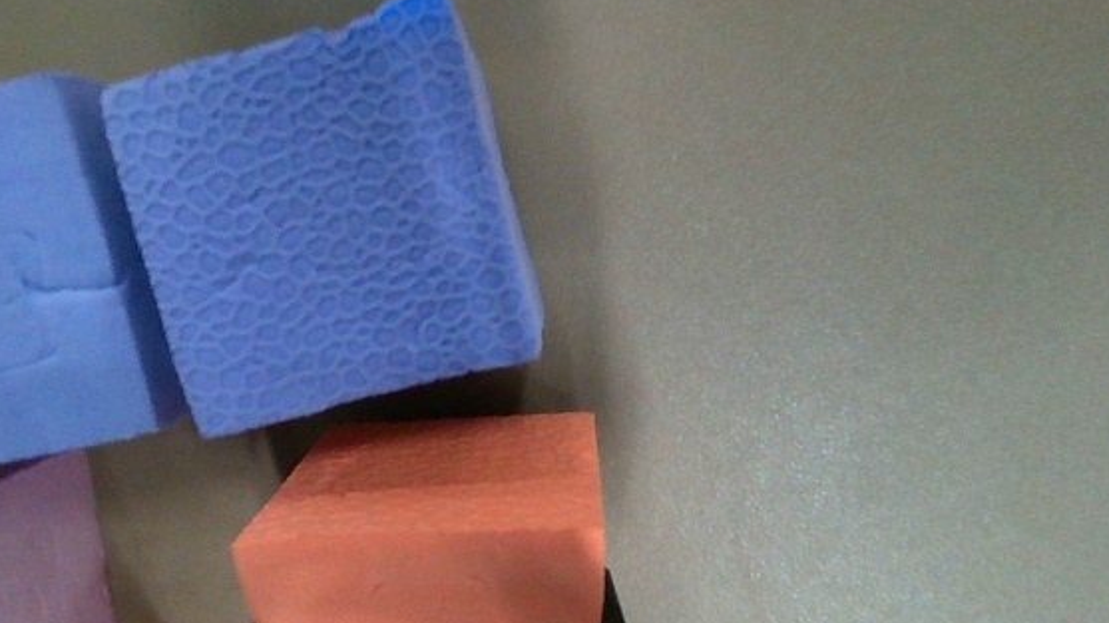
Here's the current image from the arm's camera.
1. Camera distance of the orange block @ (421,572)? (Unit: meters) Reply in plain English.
From where the picture was taken, the orange block @ (421,572) is about 0.114m away.
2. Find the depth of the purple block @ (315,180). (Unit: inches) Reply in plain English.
The purple block @ (315,180) appears at a camera distance of 4.7in.
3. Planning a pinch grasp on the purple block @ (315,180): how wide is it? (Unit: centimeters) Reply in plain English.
Edge to edge, the purple block @ (315,180) spans 5.8cm.
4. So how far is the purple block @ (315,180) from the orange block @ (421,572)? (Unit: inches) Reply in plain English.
The straight-line distance between the purple block @ (315,180) and the orange block @ (421,572) is 2.4in.
